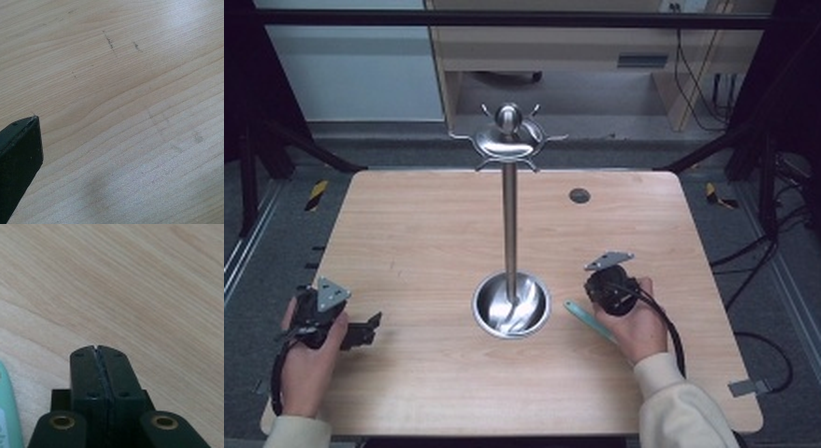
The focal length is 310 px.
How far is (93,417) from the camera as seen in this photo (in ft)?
0.255

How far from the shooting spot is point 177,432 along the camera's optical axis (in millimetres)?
70

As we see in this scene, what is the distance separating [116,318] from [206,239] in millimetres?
79

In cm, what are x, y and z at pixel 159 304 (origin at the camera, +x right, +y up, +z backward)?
(2.3, 1.6, -16.5)

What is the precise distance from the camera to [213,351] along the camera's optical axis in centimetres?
16.1

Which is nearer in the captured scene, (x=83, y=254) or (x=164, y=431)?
(x=164, y=431)

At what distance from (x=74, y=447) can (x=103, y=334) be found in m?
0.091

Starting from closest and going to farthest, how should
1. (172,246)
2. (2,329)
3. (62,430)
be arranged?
(62,430) < (2,329) < (172,246)

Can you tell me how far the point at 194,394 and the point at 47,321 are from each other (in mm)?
77

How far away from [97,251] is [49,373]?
73 millimetres

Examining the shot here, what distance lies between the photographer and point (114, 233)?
0.177 metres

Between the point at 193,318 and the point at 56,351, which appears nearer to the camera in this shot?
the point at 56,351

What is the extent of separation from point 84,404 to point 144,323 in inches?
3.43

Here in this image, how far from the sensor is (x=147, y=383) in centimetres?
14.5

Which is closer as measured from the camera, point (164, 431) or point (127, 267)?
point (164, 431)

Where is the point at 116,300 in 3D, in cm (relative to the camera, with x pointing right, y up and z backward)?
(0.1, 1.8, -16.0)

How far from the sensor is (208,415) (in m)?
0.146

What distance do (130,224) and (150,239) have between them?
0.014 m

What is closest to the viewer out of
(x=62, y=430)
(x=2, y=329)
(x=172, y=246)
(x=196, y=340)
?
(x=62, y=430)

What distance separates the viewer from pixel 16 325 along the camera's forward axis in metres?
0.141

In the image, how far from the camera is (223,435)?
14.4cm

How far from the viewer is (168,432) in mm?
70

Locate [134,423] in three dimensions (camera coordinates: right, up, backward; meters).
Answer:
(0.006, -0.022, -0.079)
